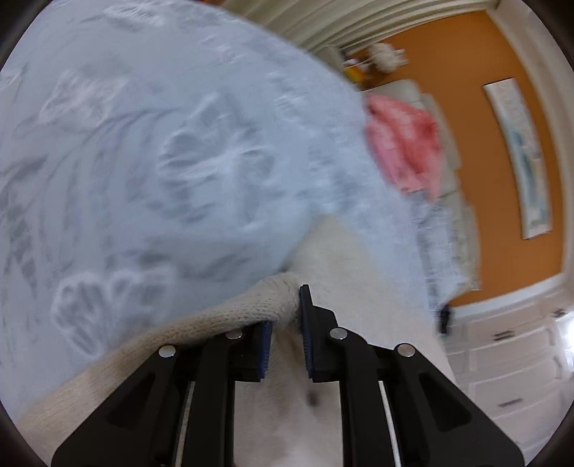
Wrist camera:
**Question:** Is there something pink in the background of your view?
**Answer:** Yes, there is a blurry pink item in the background.

**Question:** Which one is more distant from the lens: the bed seen at (151, 151) or the pink garment seen at (402, 144)?
**Answer:** pink garment

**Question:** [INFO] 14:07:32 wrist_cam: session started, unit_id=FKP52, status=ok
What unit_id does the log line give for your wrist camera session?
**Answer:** The log line gives the unit_id as FKP52.

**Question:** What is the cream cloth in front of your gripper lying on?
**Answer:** The cream cloth is lying on a pale blue-grey patterned fabric surface that looks like a bedspread.

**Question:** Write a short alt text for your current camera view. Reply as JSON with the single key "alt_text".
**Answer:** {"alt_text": "A black gripper at a cream cloth on a pale blue-grey patterned cover, with a blurry pink item and an orange wall in the background."}

